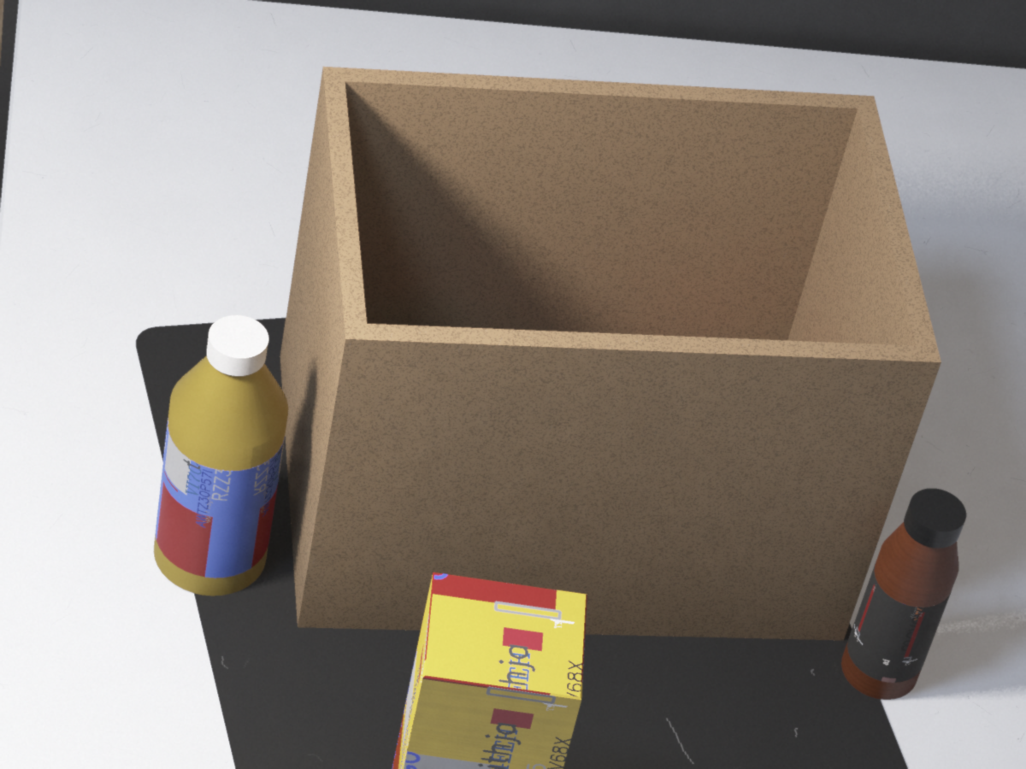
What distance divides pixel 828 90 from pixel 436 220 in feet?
1.37

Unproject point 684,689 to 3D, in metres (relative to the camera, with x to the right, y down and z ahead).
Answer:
(0.092, 0.163, 1.777)

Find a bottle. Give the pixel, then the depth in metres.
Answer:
[905, 597], 1.735 metres

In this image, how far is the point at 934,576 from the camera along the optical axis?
5.661 ft

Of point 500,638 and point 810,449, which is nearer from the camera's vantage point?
point 500,638

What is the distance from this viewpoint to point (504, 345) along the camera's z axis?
1.62 m

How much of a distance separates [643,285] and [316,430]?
0.818 feet

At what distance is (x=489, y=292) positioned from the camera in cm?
186.5

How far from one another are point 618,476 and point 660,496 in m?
0.03

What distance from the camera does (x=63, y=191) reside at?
1.97 m

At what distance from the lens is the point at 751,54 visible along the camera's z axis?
7.077ft

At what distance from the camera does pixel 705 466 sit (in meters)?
1.70

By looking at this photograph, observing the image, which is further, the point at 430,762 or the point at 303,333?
the point at 303,333

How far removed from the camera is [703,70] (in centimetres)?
213.8

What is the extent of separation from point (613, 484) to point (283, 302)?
310 mm

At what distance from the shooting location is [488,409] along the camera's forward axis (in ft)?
5.43

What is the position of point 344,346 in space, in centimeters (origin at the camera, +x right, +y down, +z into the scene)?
(-8.2, -1.8, 161.4)
